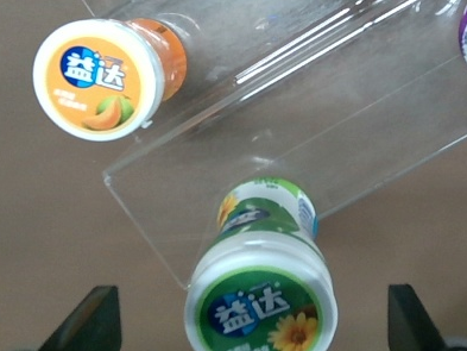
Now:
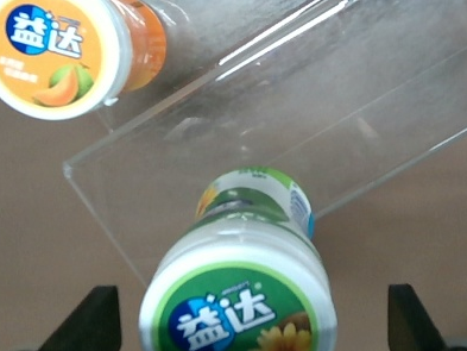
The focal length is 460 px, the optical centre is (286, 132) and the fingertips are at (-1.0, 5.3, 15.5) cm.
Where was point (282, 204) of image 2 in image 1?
[292, 212]
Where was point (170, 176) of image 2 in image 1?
[194, 183]
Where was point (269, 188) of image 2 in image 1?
[281, 198]
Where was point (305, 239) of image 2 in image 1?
[313, 245]
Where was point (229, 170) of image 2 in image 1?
[246, 180]
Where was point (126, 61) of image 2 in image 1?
[159, 89]
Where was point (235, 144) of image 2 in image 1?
[251, 156]
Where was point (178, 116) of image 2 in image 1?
[202, 133]
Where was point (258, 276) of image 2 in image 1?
[277, 277]
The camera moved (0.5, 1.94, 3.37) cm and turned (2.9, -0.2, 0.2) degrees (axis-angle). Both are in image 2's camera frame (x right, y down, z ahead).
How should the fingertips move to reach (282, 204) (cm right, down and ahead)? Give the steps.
Same point in image 1: (292, 212)
Lens distortion: small
With the camera's turn undone = (292, 212) rotated by (-2.9, 0.2, -0.2) degrees = (294, 236)
Disparity in y = 236 − 204 = 32 px
Pixels from centre = 236 − 132 = 104 px
Depth = (focal length × move down − pixels from centre × move ahead) ÷ disparity = (460 × 1.94 − 104 × 3.37) ÷ 32 = (892.4 − 350.48) ÷ 32 = 541.92 ÷ 32 = 16.9 cm
Right of the camera = (x − centre x) × depth ÷ focal length = (282 − 286) × 16.9 ÷ 460 = -0.1 cm
Down from the camera = (y − centre y) × depth ÷ focal length = (204 − 132) × 16.9 ÷ 460 = 2.6 cm
Offset = (right, down, depth) − fingertips = (-0.1, 2.6, 16.9) − (-1.0, 5.3, 15.5) = (0.9, -2.7, 1.4) cm
Is that point where the fingertips would close? no
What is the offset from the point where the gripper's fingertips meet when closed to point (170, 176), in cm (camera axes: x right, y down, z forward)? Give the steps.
Same point in image 1: (194, 183)
Lens distortion: small
With the camera's turn undone = (194, 183) rotated by (-2.9, 0.2, -0.2) degrees = (195, 207)
Disparity in y = 207 − 176 = 31 px
Pixels from centre = 207 − 132 = 75 px
Depth = (focal length × move down − pixels from centre × move ahead) ÷ disparity = (460 × 1.94 − 75 × 3.37) ÷ 31 = (892.4 − 252.75) ÷ 31 = 639.65 ÷ 31 = 20.6 cm
Right of the camera = (x − centre x) × depth ÷ focal length = (170 − 286) × 20.6 ÷ 460 = -5.2 cm
Down from the camera = (y − centre y) × depth ÷ focal length = (176 − 132) × 20.6 ÷ 460 = 2.0 cm
Offset = (right, down, depth) − fingertips = (-5.2, 2.0, 20.6) − (-1.0, 5.3, 15.5) = (-4.2, -3.3, 5.1) cm
Is that point where the fingertips would close? no
